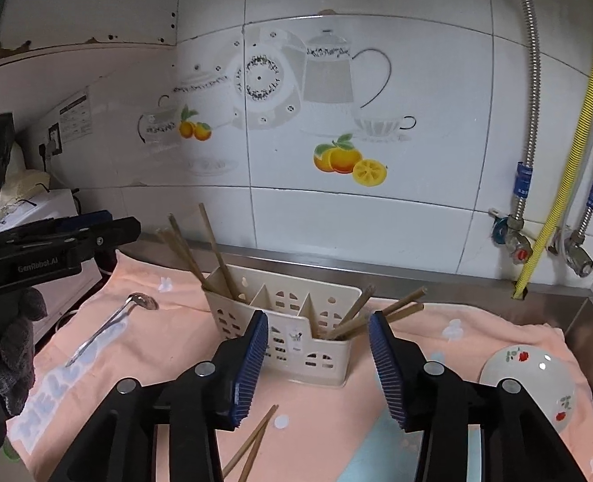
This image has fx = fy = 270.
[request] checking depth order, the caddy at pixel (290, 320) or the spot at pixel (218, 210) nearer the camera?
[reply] The caddy at pixel (290, 320)
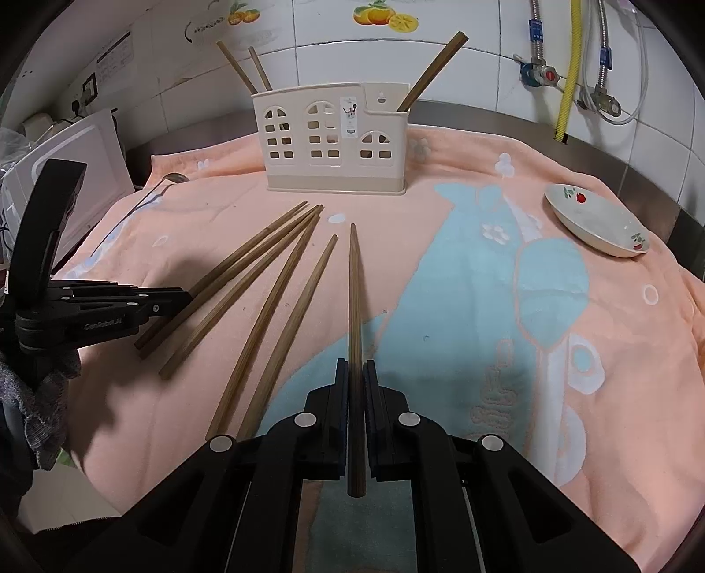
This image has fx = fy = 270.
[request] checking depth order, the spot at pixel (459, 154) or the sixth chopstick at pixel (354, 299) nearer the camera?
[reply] The sixth chopstick at pixel (354, 299)
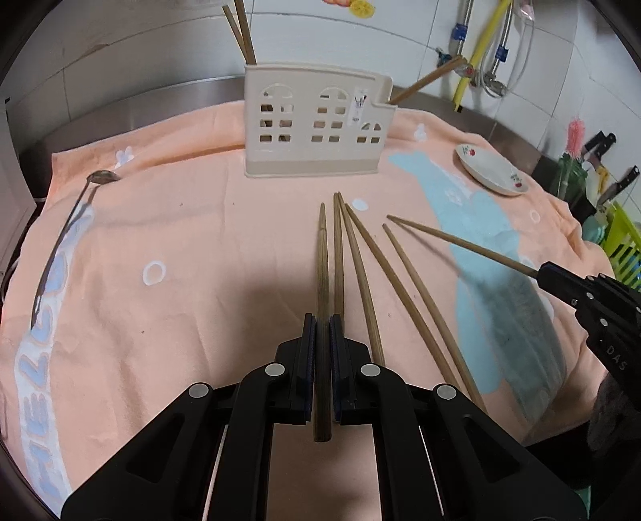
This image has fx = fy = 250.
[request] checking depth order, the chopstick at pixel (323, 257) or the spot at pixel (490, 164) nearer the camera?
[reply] The chopstick at pixel (323, 257)
